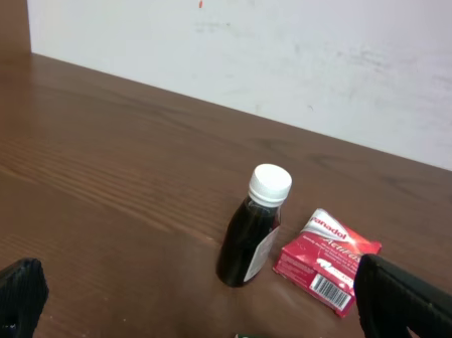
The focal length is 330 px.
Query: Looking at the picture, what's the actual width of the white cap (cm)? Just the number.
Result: 2.9
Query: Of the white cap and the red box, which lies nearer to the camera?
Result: white cap
